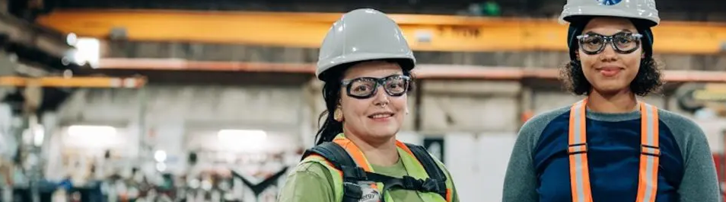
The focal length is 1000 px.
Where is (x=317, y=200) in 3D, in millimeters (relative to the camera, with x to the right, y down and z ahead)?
(-87, 191, 1920)

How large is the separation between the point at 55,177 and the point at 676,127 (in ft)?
43.8

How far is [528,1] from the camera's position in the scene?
1816 cm

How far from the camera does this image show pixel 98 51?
55.6ft

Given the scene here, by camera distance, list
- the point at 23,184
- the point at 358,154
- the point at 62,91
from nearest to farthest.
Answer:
1. the point at 358,154
2. the point at 23,184
3. the point at 62,91

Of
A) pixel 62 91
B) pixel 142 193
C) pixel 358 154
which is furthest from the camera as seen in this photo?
pixel 62 91

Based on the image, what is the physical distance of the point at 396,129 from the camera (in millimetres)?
2108

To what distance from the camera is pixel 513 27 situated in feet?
50.0

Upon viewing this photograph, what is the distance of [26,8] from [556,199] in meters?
15.4

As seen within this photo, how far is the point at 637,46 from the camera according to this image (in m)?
2.13

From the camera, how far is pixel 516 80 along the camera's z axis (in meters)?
18.4

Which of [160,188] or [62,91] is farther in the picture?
[62,91]

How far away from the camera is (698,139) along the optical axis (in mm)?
2102

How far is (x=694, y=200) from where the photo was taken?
207 centimetres

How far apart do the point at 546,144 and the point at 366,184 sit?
0.44 metres

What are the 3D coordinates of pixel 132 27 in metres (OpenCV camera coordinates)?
(-3.51, -1.11, 15.02)

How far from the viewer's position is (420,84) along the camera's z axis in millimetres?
18192

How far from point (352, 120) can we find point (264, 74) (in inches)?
677

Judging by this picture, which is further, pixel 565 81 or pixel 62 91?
pixel 62 91

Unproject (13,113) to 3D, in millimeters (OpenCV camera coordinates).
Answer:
(-5998, 222, 16866)

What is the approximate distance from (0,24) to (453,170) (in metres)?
6.71

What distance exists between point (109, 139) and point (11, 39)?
6247 millimetres

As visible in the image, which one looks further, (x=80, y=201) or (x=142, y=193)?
(x=80, y=201)
